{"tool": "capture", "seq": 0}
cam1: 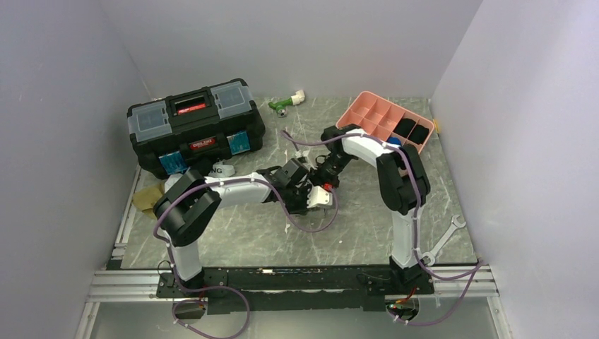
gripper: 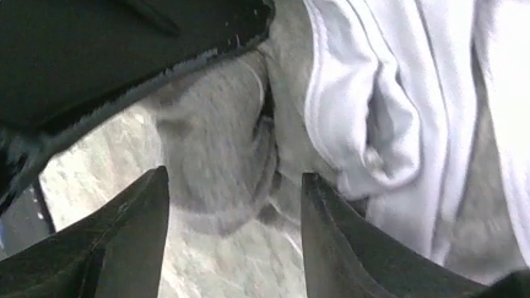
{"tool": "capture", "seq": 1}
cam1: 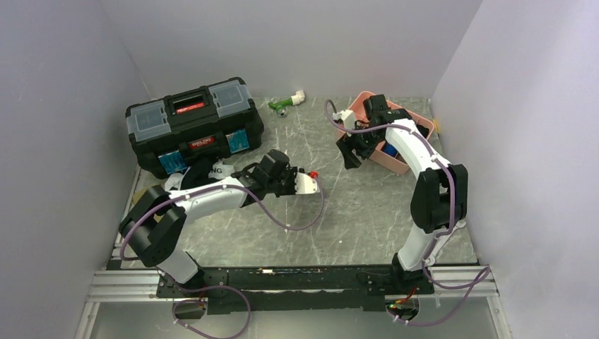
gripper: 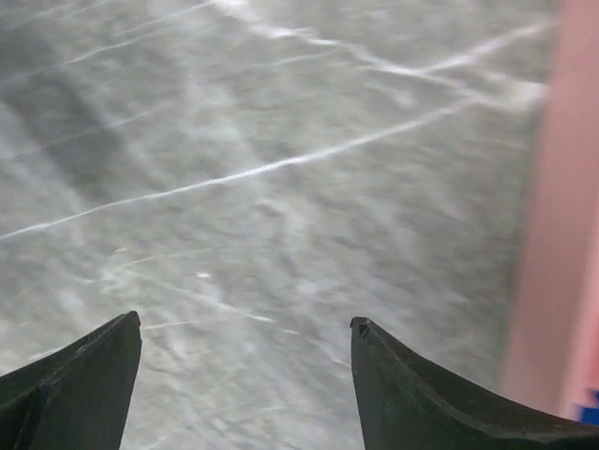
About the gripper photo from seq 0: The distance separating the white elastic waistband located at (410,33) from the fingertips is 6.3cm.
